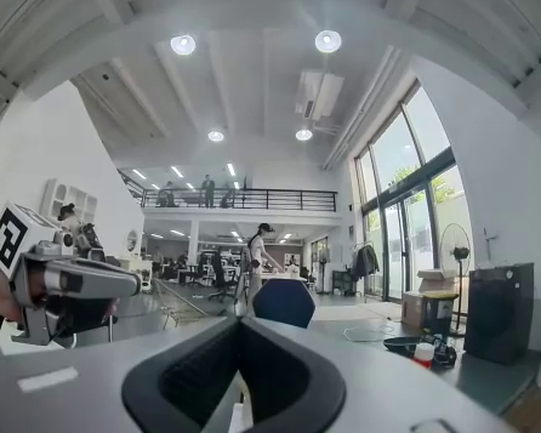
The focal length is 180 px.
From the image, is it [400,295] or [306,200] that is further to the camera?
[306,200]

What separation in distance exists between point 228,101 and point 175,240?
524.8cm

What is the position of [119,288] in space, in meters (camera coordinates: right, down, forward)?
(-0.156, 0.074, 0.143)

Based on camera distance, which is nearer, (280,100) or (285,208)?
(280,100)

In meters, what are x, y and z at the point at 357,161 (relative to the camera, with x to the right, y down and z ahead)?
(2.950, -1.847, 5.926)

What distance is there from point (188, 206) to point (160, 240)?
5.747 ft

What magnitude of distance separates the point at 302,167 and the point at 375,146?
9.294 ft

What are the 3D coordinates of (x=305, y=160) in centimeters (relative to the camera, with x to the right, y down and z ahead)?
(138.4, -219.9, 712.4)

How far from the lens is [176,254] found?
6.08 metres

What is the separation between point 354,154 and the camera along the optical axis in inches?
228.25

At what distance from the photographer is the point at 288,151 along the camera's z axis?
22.712 ft

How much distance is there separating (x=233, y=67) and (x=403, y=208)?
217.36 inches

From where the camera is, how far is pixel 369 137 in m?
4.97

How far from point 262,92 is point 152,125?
4250 millimetres

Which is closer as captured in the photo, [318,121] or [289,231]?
[318,121]

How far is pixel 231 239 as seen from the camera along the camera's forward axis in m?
6.80

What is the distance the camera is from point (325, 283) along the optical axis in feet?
19.40

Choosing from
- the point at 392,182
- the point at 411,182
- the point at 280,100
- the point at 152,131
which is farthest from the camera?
the point at 152,131

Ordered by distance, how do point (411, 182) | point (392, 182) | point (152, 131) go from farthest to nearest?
point (152, 131) → point (392, 182) → point (411, 182)

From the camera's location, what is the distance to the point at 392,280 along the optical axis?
389.8 cm

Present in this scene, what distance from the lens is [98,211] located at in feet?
8.61

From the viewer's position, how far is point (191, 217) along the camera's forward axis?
6.17 metres

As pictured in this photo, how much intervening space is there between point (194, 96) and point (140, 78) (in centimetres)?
177.9
